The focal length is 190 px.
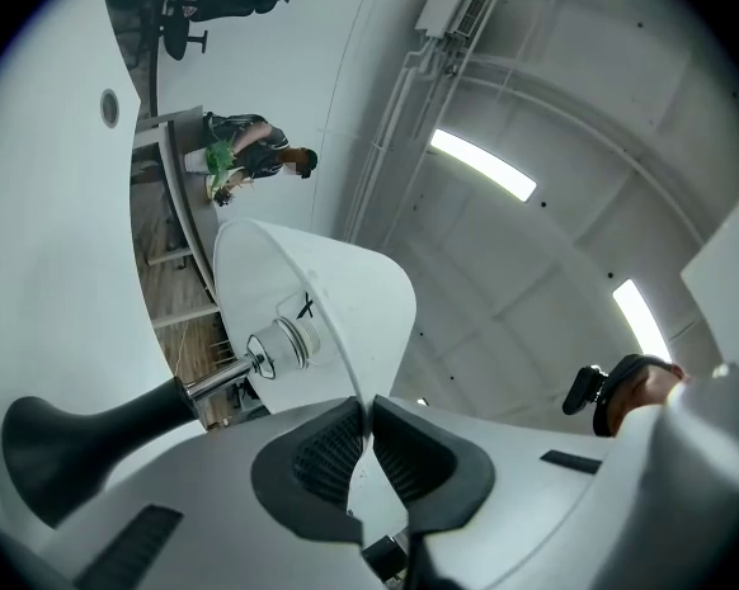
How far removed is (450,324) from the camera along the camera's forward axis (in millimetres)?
3328

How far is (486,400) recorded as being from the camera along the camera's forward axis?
284.7 cm

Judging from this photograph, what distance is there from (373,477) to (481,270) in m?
4.10

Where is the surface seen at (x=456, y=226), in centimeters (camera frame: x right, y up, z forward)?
(138.3, 109.7, 283.9)

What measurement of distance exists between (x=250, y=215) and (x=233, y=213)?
0.27 metres

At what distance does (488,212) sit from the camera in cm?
234.2

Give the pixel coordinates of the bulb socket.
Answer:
(281, 344)

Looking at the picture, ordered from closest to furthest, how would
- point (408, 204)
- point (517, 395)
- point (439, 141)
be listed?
1. point (439, 141)
2. point (517, 395)
3. point (408, 204)

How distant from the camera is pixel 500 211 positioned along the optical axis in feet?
7.18

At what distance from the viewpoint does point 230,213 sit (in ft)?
7.58

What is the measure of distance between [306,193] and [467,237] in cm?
262.5

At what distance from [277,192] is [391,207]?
196.6cm

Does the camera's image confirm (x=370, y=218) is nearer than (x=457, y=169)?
No

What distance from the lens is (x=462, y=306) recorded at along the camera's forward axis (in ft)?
10.01

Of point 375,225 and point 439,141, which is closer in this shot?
point 439,141

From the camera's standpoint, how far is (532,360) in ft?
7.14

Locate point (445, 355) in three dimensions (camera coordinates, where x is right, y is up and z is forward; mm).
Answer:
(1487, -1189, 3536)

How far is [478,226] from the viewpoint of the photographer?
8.329 ft
